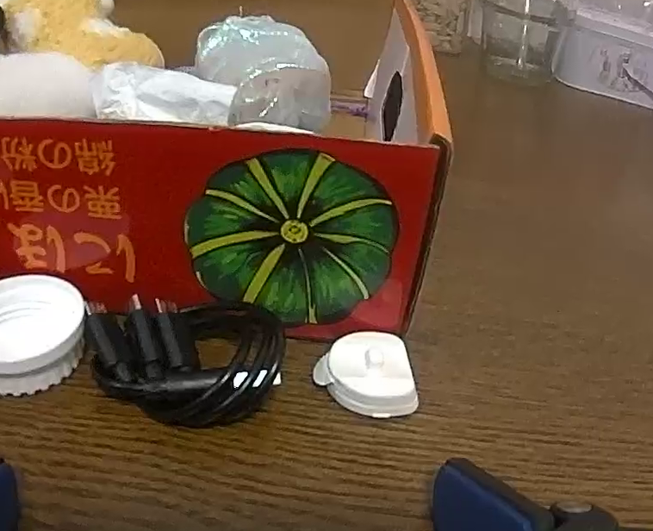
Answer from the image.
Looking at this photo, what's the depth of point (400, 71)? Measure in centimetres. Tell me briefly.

In camera coordinates, point (400, 71) has a depth of 28.4 centimetres.

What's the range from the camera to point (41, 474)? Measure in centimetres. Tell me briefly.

From the viewpoint of this photo, point (41, 474) is 14.7 centimetres away.

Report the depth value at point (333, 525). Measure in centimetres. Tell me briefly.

The distance from the camera to point (333, 525) is 14.7 centimetres.

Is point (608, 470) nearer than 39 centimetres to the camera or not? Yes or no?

yes

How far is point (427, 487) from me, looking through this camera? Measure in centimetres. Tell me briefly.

Seen from the camera, point (427, 487) lies at a depth of 15.9 centimetres.

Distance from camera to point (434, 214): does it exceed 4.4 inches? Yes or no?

yes

